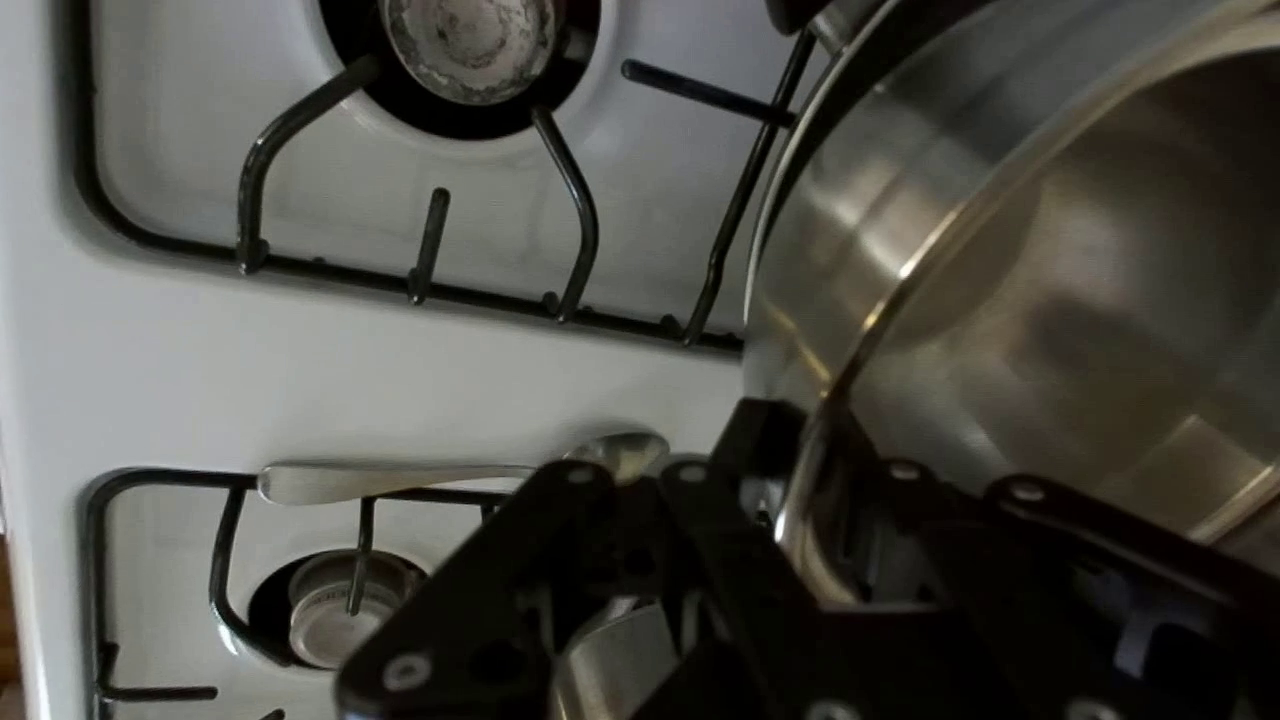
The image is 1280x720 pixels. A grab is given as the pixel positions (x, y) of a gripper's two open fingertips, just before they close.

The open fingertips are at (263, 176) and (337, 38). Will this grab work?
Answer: No

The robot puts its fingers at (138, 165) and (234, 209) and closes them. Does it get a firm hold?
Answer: No

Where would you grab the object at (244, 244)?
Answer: [[233, 107], [320, 159]]

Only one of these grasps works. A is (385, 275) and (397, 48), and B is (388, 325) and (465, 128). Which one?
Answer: B

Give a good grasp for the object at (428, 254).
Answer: [[387, 223], [460, 238]]

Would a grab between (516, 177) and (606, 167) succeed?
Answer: Yes

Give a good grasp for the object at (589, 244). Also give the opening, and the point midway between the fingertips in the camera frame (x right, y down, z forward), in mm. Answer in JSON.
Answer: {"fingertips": [[536, 210], [605, 199]], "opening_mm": 30, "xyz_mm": [-31, -65, 302]}

